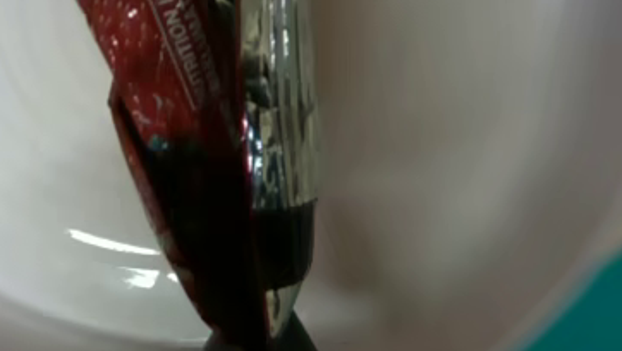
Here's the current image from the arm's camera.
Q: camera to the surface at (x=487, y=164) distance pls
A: Roughly 117 mm.
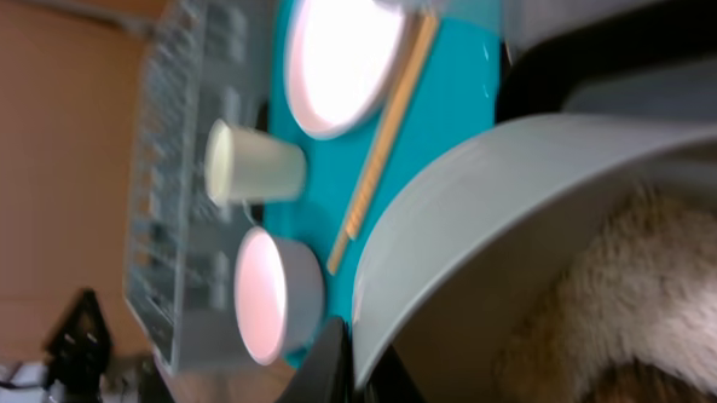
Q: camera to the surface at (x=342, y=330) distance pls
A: Roughly 84 mm.
